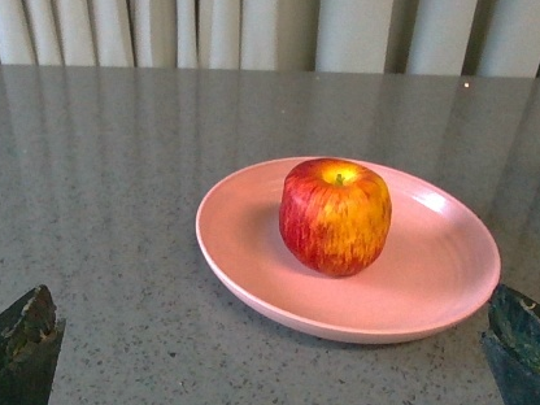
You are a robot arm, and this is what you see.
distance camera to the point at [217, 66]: 71.2 cm
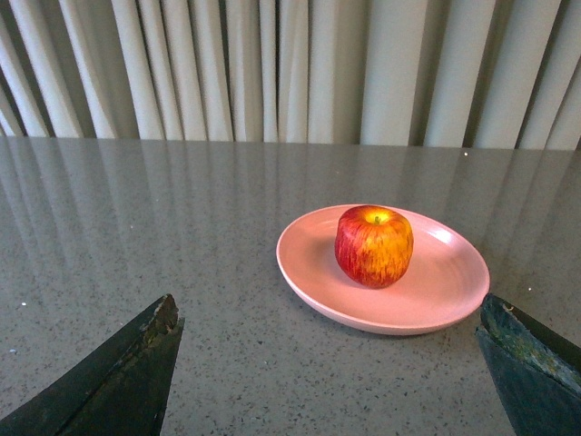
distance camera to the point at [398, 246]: 29.8 cm
